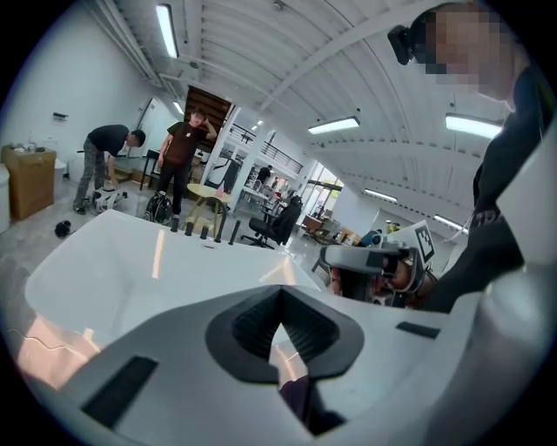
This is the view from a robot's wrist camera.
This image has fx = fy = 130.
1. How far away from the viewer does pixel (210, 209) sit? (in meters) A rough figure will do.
2.81
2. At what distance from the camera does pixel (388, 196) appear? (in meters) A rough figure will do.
3.25
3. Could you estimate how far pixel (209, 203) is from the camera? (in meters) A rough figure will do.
2.94
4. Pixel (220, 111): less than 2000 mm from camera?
no
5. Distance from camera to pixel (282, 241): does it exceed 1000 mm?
yes
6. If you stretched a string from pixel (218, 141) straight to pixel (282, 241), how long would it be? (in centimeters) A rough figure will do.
283
